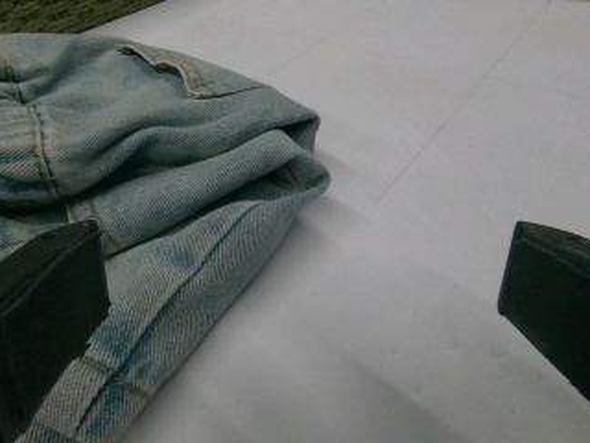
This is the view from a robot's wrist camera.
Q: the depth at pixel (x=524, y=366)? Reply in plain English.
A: Measured from the camera, pixel (x=524, y=366) is 12.7 centimeters away.
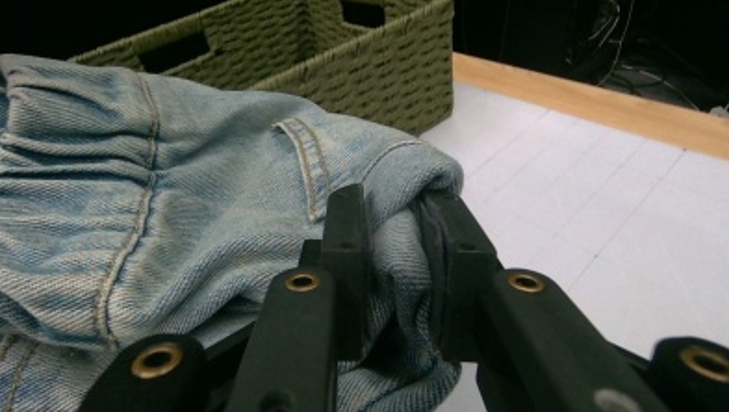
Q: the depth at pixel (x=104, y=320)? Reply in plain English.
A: Measured from the camera, pixel (x=104, y=320) is 10.1 centimeters away.
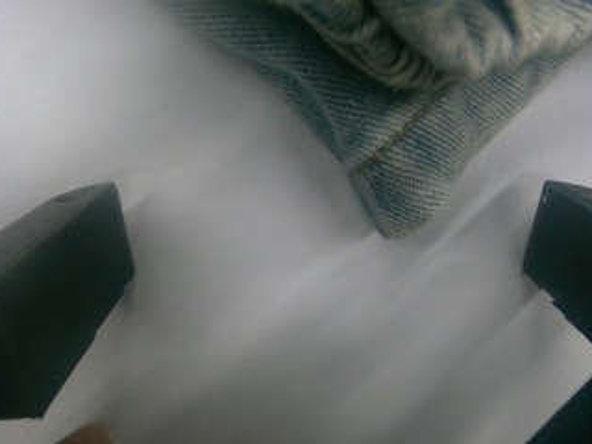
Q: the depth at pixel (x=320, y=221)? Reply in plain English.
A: Measured from the camera, pixel (x=320, y=221) is 9.4 centimeters away.
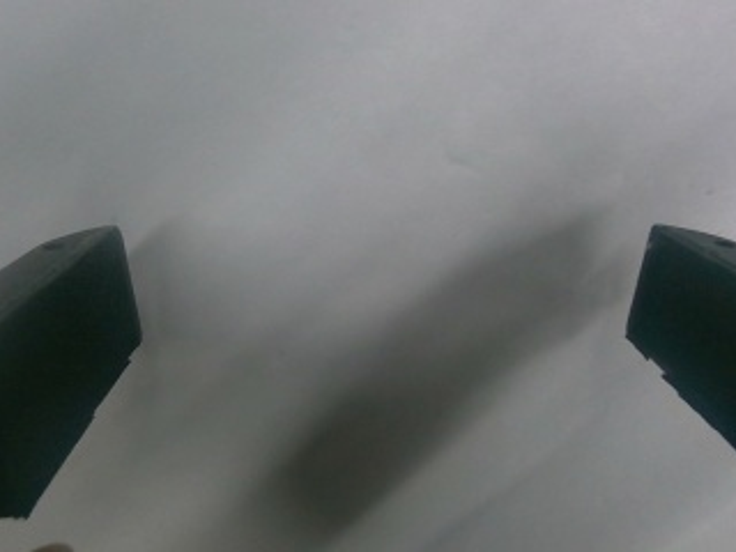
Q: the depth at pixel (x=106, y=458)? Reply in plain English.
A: Measured from the camera, pixel (x=106, y=458) is 10.5 centimeters away.
